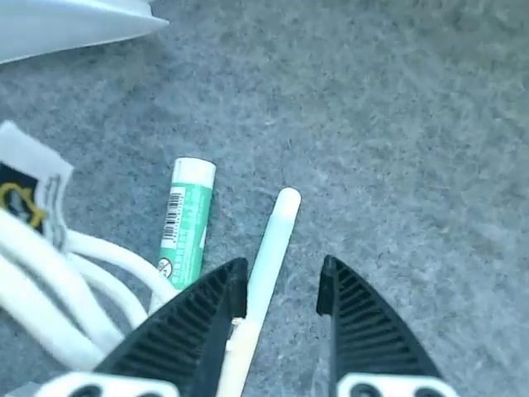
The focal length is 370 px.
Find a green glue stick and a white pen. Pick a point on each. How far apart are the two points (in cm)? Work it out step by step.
Green glue stick: pixel (188, 218), depth ≈ 16.8 cm
White pen: pixel (277, 227), depth ≈ 17.2 cm
Offset across the image ≈ 4.0 cm
Depth offset = 17.2 - 16.8 = 0.4 cm
Distance = sqrt(offset across the image^2 + depth offset^2) = sqrt(4.0^2 + 0.4^2) = 4.0 cm
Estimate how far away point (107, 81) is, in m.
0.205
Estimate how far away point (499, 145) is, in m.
0.187
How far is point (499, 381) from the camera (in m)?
0.163
